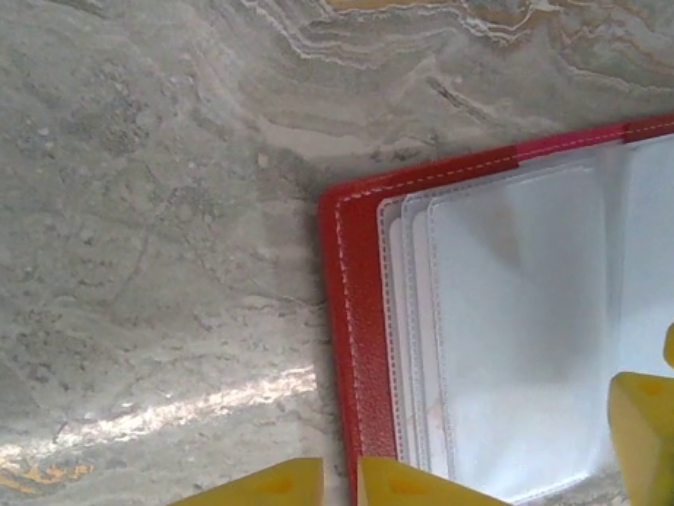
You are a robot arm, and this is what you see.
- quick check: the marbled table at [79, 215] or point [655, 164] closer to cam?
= marbled table at [79, 215]
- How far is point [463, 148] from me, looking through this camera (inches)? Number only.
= 5.7
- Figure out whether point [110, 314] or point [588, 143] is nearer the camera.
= point [110, 314]
